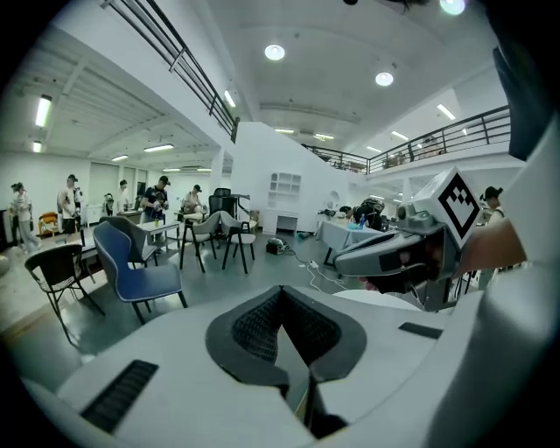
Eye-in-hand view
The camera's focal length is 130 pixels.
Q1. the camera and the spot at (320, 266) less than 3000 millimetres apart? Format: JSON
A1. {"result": true}

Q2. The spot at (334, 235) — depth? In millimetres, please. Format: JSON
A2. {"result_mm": 1948}

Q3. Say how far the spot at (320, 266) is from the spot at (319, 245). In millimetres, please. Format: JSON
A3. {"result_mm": 1355}

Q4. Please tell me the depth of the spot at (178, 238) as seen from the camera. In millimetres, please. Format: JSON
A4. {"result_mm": 1609}

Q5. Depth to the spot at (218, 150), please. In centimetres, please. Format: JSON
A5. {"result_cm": 358.2}

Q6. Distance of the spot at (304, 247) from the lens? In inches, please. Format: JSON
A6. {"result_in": 132.8}

